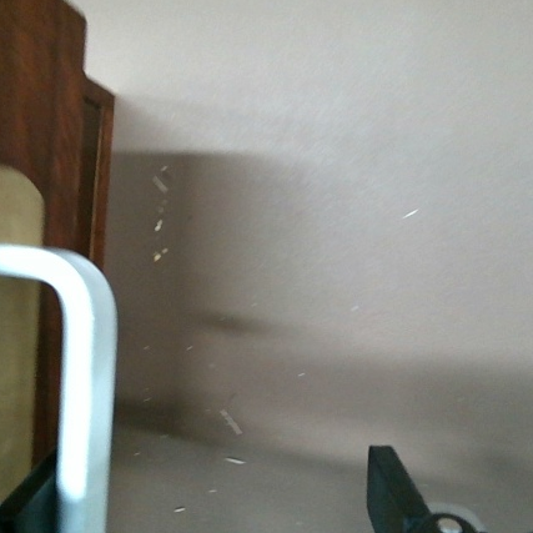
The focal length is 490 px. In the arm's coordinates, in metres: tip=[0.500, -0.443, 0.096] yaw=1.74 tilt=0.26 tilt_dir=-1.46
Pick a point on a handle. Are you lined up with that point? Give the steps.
Handle: pixel (84, 361)
Where the gripper would land: (288, 379)
Offset right in the picture: about -0.023 m
Offset up in the picture: about 0.044 m
Picture right, in the arm's axes = (cos(yaw), sin(yaw)) = (cos(1.74), sin(1.74)) = (-0.168, 0.986)
Picture up, in the arm's axes = (-sin(yaw), cos(yaw)) = (-0.986, -0.168)
Move = offset right * picture right + offset up * picture up = -0.023 * (-0.168, 0.986) + 0.044 * (-0.986, -0.168) = (-0.040, -0.030) m
Goal = tip + move = (0.500, -0.443) + (-0.040, -0.030) = (0.460, -0.473) m
Distance to move = sqrt((-0.040)^2 + (-0.030)^2) = 0.050 m
Lined up (within 0.02 m)? 0.050 >= 0.02, so no
